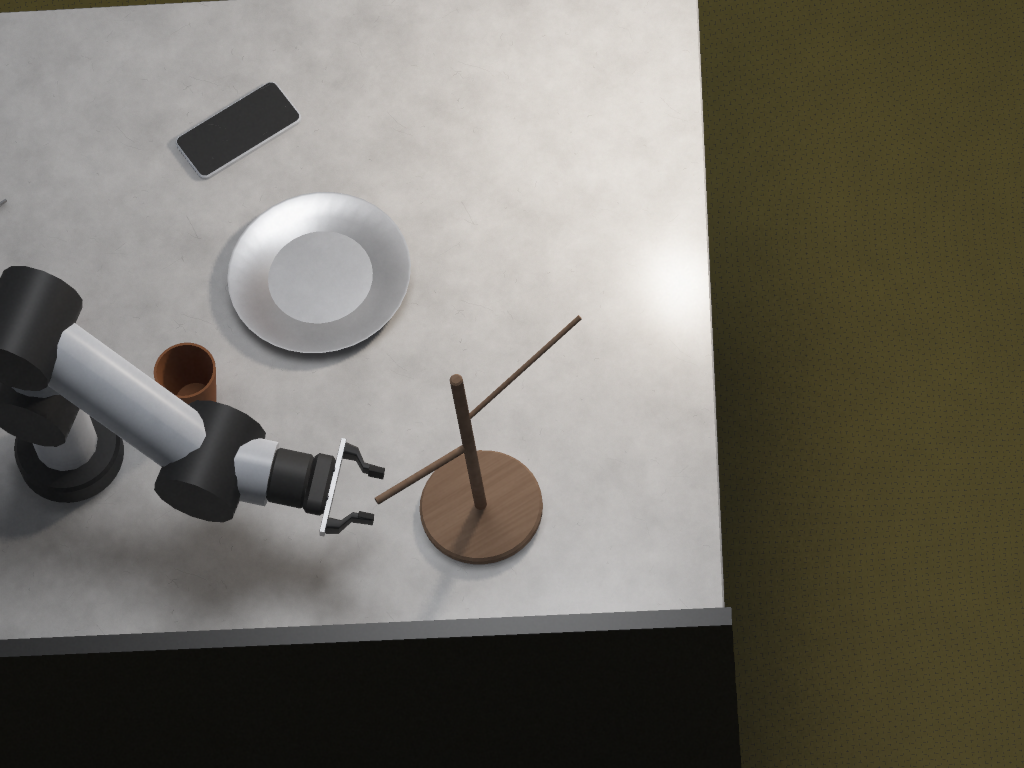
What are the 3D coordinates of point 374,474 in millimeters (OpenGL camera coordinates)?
(-153, -101, -4186)

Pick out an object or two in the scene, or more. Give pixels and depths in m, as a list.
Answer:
- plate [319, 272]: 4.463 m
- phone [238, 130]: 4.559 m

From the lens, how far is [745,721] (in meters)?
5.125

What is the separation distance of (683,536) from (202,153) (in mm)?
777

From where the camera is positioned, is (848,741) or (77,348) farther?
(848,741)

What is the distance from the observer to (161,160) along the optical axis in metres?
4.557

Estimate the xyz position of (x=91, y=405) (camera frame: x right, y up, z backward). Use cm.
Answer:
(-45.9, -2.3, -410.6)

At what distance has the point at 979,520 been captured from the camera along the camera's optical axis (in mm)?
5236

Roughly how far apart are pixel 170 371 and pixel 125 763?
18.57 inches

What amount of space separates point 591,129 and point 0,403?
0.822 meters

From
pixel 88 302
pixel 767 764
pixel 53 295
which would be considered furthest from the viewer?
pixel 767 764

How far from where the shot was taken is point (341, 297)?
175.02 inches

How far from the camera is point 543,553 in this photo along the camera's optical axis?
14.029 ft

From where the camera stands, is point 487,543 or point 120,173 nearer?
point 487,543

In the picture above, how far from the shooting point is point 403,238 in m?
4.461

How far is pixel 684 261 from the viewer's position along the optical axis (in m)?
4.436

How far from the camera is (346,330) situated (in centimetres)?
441.6

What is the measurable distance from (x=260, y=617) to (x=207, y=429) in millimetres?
251
